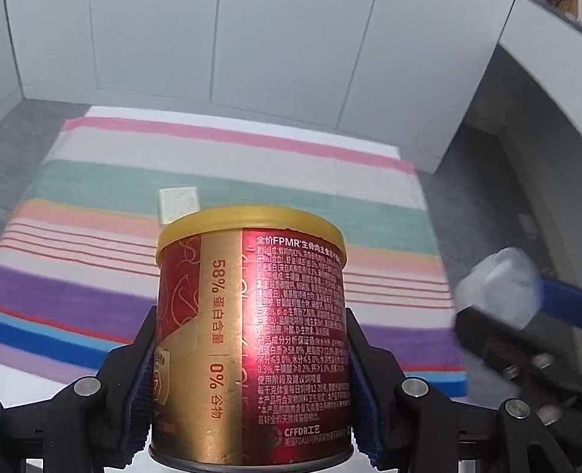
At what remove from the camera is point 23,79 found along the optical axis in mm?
1165

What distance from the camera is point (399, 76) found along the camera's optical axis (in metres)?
1.109

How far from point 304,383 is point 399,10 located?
116.7 centimetres

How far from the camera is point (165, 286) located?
0.088m

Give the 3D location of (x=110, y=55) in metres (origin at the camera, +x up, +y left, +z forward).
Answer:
(0.665, 0.648, 1.105)

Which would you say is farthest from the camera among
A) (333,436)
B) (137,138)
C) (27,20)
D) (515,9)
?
(27,20)

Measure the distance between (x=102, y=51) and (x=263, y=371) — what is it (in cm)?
140.8

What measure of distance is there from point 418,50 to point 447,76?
0.144 metres

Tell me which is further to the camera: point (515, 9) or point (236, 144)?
point (515, 9)

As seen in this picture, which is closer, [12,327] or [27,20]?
[12,327]

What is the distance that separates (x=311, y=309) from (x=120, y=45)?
1.351m

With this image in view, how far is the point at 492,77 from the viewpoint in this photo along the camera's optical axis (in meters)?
1.559

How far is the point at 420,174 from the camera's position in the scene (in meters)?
1.384

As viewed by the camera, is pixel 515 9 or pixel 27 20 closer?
pixel 515 9

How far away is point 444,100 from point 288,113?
57.1cm

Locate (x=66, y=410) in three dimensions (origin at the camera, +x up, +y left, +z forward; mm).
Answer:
(-38, 47, 61)

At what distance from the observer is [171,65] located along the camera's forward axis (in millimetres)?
1142

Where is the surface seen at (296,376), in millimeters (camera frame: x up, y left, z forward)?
(-31, -2, 77)

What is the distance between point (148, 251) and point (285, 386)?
353mm

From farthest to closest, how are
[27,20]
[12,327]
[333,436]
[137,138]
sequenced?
[27,20], [137,138], [12,327], [333,436]

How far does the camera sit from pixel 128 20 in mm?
1000

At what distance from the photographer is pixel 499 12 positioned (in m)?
0.866

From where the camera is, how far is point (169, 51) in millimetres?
1097
